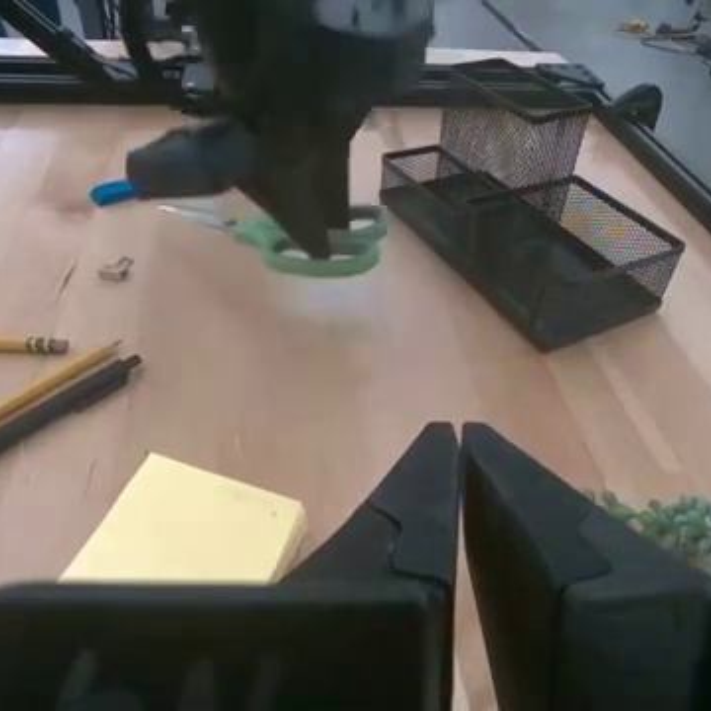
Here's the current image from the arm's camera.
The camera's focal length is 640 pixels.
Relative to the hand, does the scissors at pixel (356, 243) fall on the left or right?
That's left.
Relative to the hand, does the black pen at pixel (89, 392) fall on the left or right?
That's left.
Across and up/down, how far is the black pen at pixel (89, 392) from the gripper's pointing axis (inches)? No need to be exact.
Move the gripper 7in to the left and 3in down.
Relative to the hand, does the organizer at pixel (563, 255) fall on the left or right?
That's right.
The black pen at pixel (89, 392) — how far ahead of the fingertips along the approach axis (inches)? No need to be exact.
About 8in.
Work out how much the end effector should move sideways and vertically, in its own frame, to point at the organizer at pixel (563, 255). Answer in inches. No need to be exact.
To center the organizer at pixel (563, 255) on the tool axis, the gripper moves 4in to the right and 2in down.
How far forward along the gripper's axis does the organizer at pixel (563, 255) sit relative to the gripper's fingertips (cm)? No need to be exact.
The organizer at pixel (563, 255) is 37cm ahead.
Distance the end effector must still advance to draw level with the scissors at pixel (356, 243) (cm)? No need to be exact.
It's 26cm.
